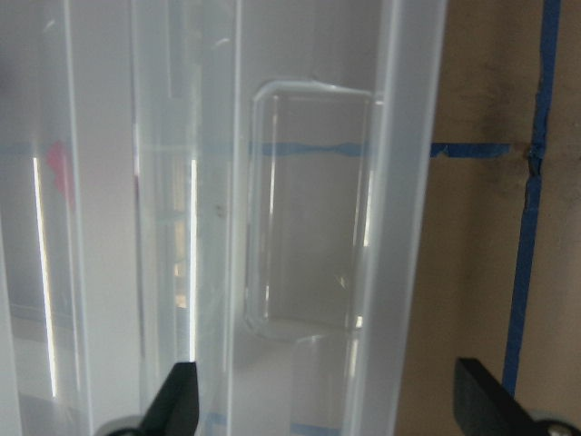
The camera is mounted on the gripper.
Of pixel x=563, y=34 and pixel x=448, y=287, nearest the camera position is pixel x=563, y=34.
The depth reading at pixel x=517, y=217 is 29 cm.
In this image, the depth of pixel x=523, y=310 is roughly 30 cm.
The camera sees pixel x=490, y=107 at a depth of 28 cm.
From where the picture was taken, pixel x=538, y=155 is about 28 cm away.
